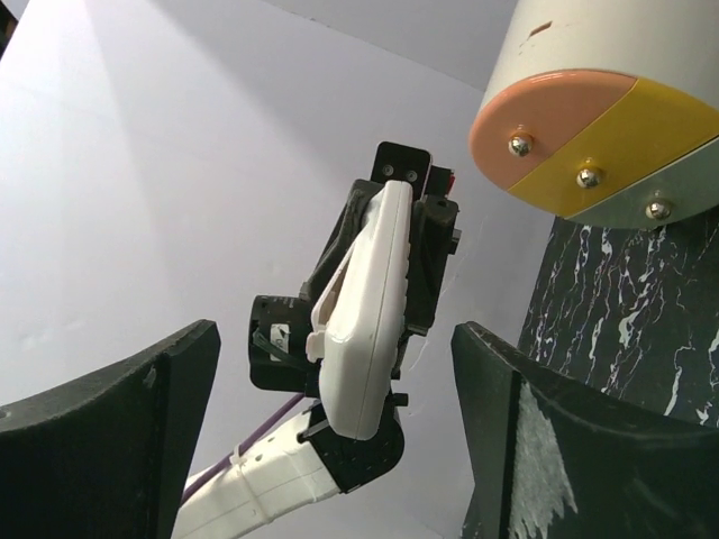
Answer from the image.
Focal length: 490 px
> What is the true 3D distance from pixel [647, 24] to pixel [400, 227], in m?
0.322
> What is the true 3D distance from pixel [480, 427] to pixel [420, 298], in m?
0.152
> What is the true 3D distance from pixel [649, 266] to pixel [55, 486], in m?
0.604
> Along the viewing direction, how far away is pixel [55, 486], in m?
0.067
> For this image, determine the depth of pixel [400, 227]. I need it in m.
0.193
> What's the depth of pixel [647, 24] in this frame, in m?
0.372
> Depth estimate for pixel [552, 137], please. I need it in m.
0.447
